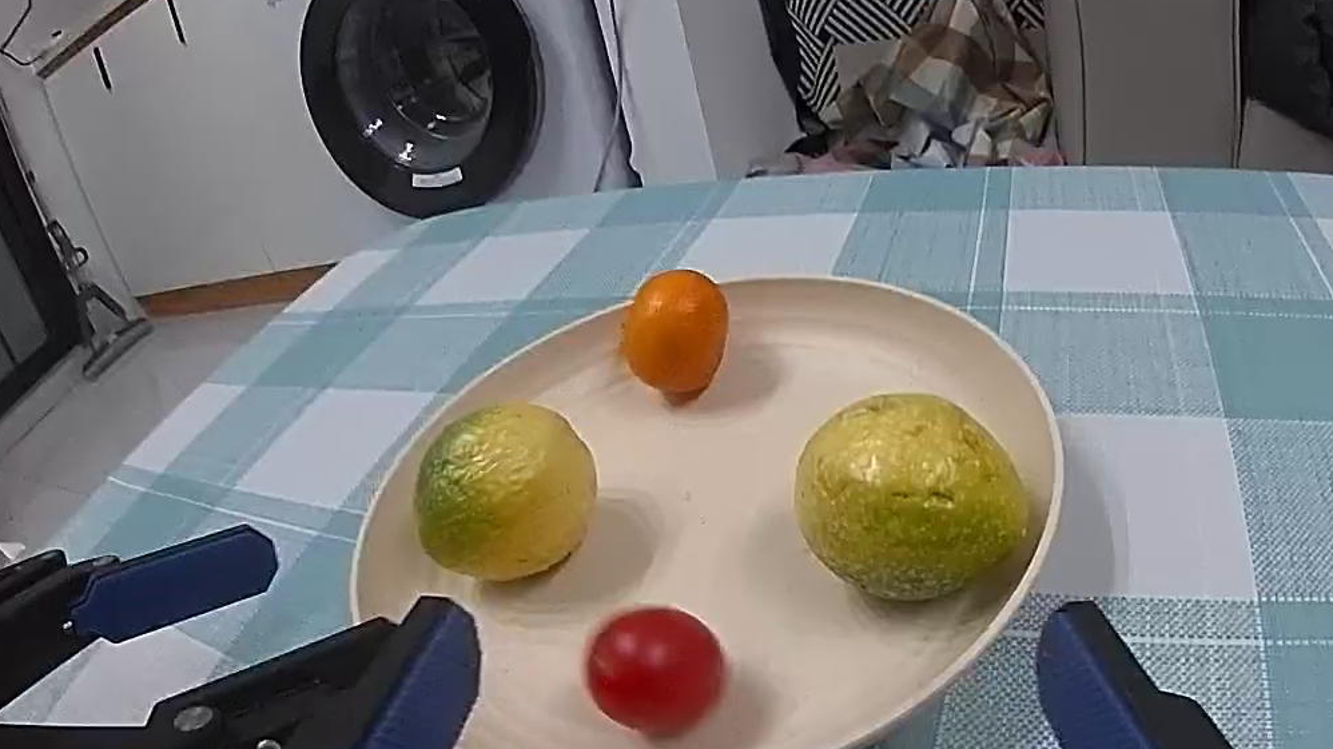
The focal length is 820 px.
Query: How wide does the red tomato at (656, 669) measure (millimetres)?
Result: 31 mm
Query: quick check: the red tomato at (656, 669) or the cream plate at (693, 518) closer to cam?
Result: the red tomato
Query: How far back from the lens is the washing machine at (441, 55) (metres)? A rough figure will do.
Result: 1.30 m
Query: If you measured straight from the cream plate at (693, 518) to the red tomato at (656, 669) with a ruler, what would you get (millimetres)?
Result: 77 mm
